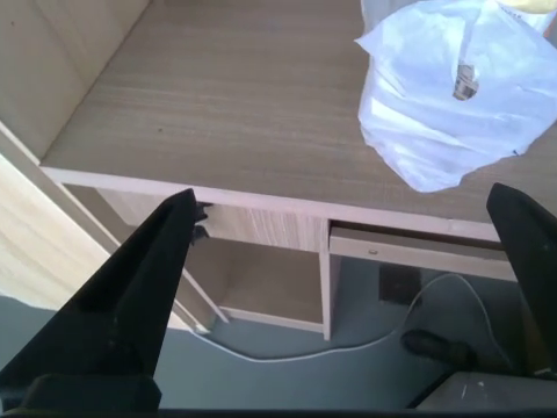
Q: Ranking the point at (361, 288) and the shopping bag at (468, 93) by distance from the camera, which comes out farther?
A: The point at (361, 288)
